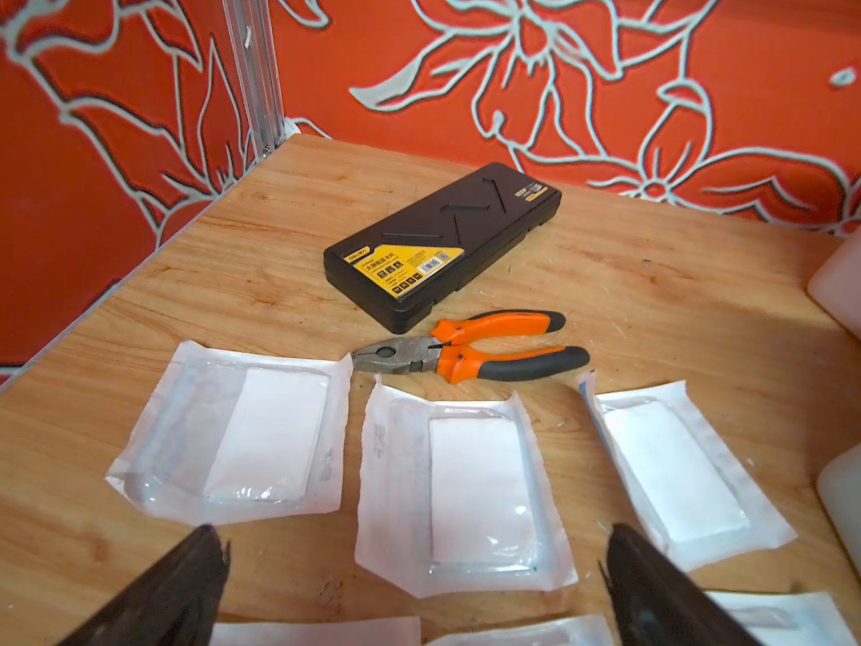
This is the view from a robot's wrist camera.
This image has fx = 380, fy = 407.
In the left-right direction, the black case located at (480, 215) is displaced from the claw by 0.059m right.
Distance from the fingertips to the orange handle located at (499, 323): 0.196m.
I need to move sideways to line up with the pliers located at (438, 351), and the move is 0.014m right.
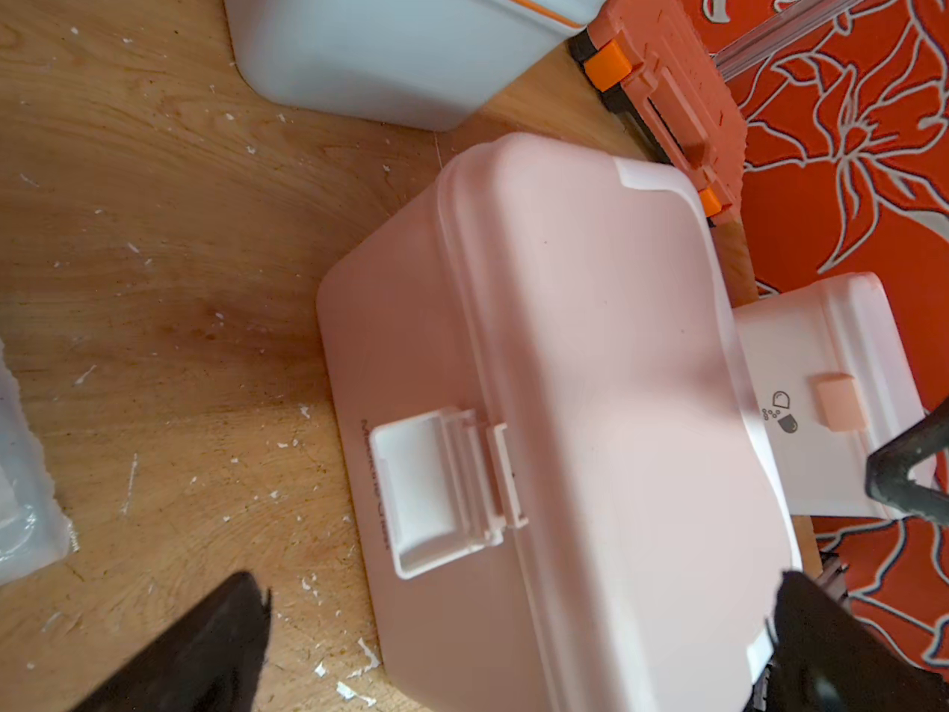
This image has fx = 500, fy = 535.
In the left-right direction, the pink lid located at (656, 548) is displaced from the claw by 0.044m right.
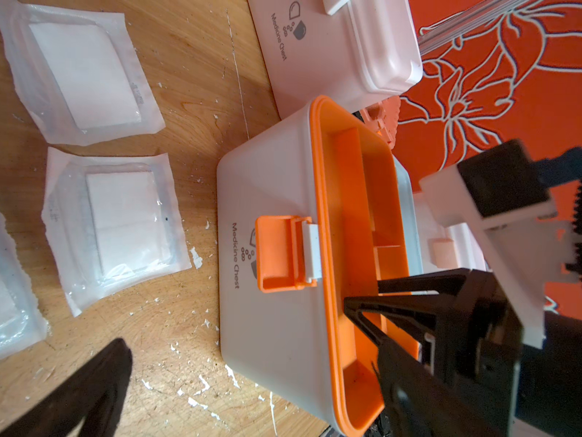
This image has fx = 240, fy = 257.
In the left-right direction, the orange latch located at (278, 229) is displaced from the claw by 0.016m right.
